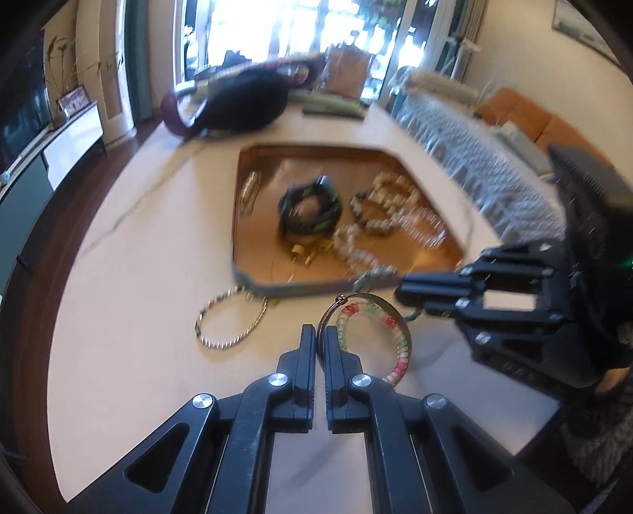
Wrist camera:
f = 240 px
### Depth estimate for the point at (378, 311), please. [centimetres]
Along the camera's viewing axis, the point at (378, 311) is 14.8 centimetres out.

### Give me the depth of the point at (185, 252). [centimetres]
The camera is separated from the point at (185, 252) by 21.1 centimetres.

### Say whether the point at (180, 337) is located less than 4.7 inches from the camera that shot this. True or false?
false

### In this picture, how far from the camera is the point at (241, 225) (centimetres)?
The estimated depth of the point at (241, 225) from the camera is 24.1 centimetres.

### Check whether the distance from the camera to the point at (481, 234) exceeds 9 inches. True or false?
true

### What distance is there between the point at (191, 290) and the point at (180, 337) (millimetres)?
The straight-line distance between the point at (191, 290) and the point at (180, 337) is 44 millimetres.

